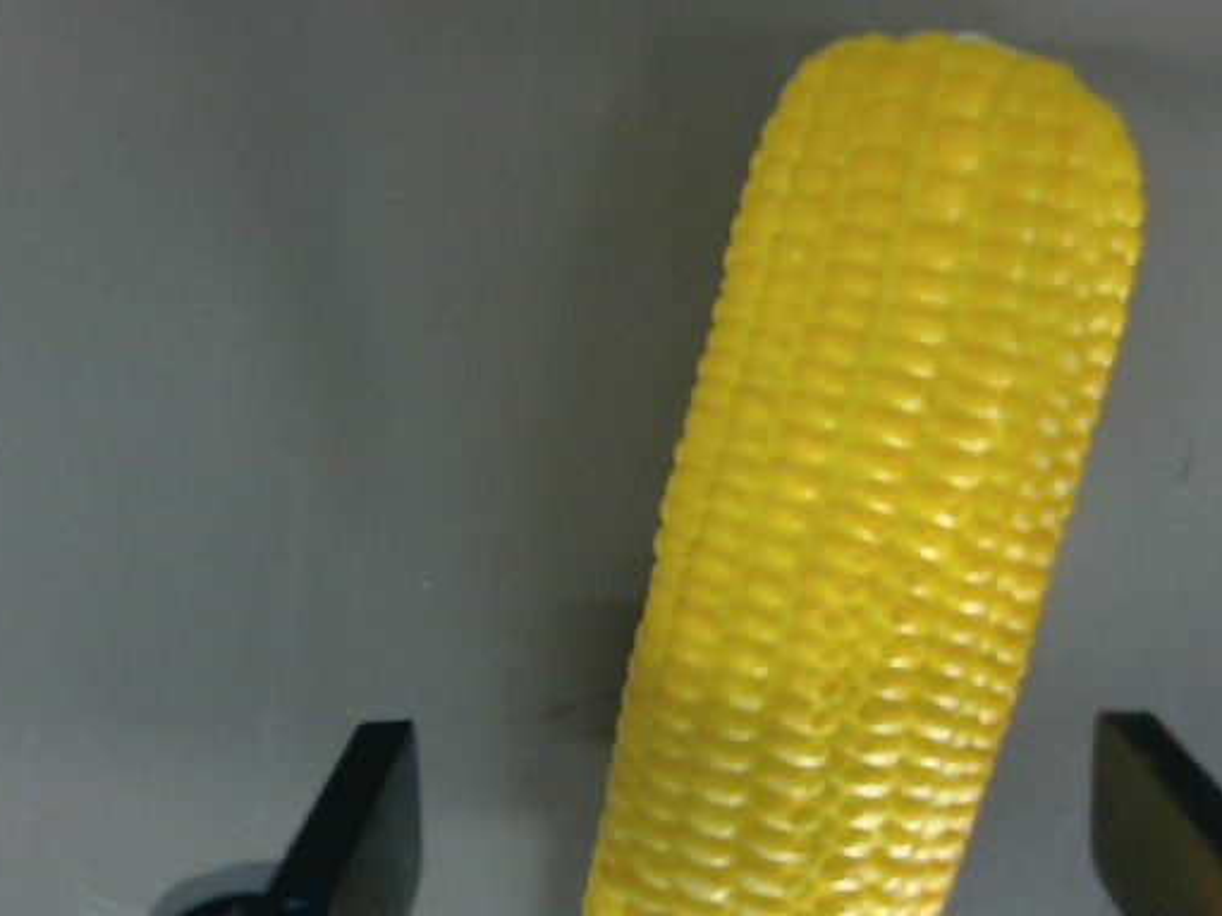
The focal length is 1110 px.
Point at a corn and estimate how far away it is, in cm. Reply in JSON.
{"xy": [893, 489], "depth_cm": 12.4}
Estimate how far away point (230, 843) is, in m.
0.17
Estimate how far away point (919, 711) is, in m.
0.13
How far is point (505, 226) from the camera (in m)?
0.17
